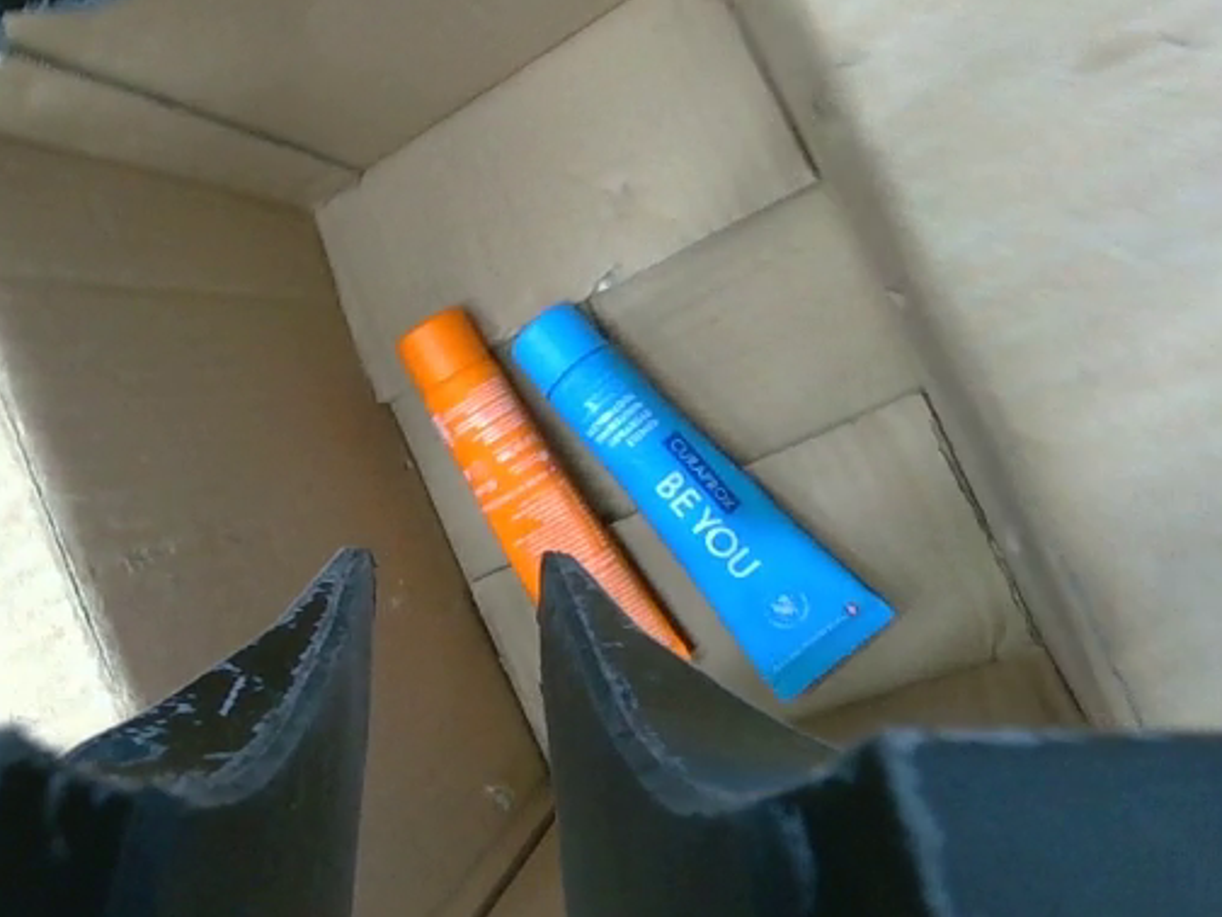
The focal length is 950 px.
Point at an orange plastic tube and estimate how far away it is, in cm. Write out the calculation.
Location: (537, 513)
Endpoints: (492, 530), (569, 479)
Size in pixels = √((569 − 492)² + (530 − 479)²) = 92 px
Real size ≈ 3.2 cm
Distance = focal length × real size / size in pixels = 950 × 3.2 / 92 = 33.0 cm
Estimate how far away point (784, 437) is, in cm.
32.0
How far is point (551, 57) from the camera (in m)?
0.334
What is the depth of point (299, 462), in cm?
30.4
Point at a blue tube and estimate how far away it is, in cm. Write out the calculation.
Location: (794, 610)
Endpoints: (562, 307), (840, 659)
Size in pixels = √((840 − 562)² + (659 − 307)²) = 449 px
Real size ≈ 14.7 cm
Distance = focal length × real size / size in pixels = 950 × 14.7 / 449 = 31.1 cm
